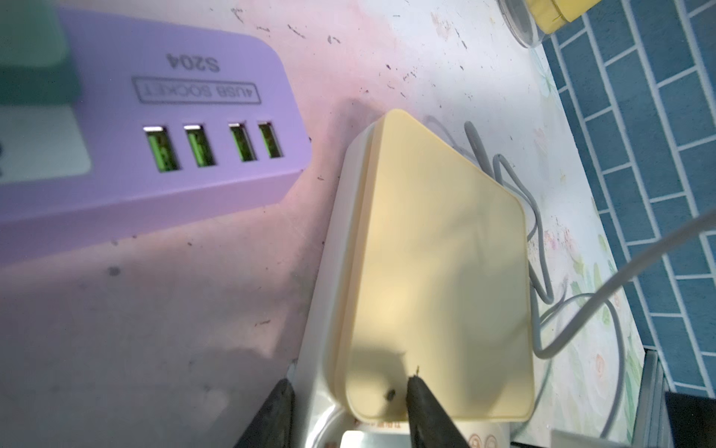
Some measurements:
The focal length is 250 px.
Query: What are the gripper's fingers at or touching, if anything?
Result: The dark fingers are at the near end of a flat, cream-topped object with a pale base.
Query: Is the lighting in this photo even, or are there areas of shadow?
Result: The lighting is uneven, with shadows across parts of the table surface.
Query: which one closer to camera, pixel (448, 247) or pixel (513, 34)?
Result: Pixel (448, 247)
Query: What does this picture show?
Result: A purple power strip with USB ports and a flat cream-topped object sit on a light, marked surface with grey cables and blue tiles beside it, while dark gripper fingers reach in from the bottom.
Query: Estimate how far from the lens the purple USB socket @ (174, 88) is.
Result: ~74 millimetres
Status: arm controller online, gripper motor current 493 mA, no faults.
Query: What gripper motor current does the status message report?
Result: The reported gripper motor current is 493 mA.
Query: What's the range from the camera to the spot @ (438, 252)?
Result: ~121 millimetres
